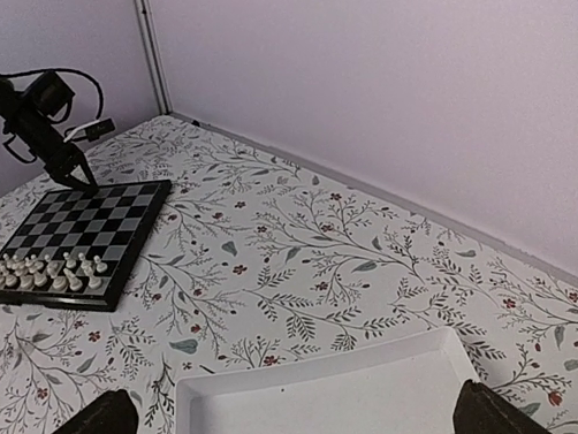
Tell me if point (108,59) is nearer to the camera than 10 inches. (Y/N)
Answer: N.
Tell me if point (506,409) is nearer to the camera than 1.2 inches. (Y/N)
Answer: N.
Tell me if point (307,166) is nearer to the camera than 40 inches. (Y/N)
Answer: Y.
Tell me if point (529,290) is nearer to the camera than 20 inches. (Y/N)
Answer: Y.
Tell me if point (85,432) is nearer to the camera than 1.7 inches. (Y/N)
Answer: N.
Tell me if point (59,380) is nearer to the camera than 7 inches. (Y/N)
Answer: N.
